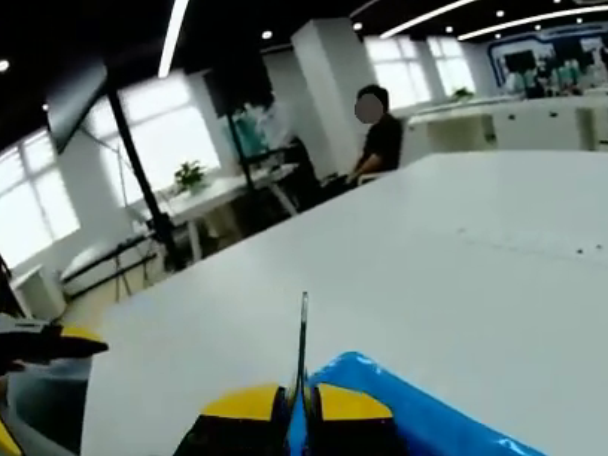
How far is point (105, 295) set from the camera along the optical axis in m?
3.182

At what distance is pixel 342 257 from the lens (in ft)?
1.668

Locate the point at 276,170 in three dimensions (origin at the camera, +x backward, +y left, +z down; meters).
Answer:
(-2.288, 0.202, -0.423)

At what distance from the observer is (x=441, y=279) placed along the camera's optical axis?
1.155 feet

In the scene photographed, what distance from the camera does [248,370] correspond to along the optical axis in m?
0.306

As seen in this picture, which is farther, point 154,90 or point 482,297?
point 154,90

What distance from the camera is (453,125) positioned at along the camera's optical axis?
2789 millimetres

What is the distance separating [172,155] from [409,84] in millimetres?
4148

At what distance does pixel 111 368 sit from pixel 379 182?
822 millimetres

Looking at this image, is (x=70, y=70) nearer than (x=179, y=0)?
Yes

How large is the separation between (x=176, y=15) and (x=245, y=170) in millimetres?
1857

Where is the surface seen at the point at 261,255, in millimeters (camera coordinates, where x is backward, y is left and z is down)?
(-636, 87, 57)

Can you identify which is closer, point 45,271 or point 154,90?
point 45,271

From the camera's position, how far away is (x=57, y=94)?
735 mm

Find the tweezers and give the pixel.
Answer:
[303, 333]

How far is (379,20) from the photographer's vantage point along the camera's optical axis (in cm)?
417.1

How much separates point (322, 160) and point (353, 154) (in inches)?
29.88

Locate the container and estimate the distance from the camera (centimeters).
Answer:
[447,449], 13.9 centimeters

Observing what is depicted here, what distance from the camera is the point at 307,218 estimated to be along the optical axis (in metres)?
0.789
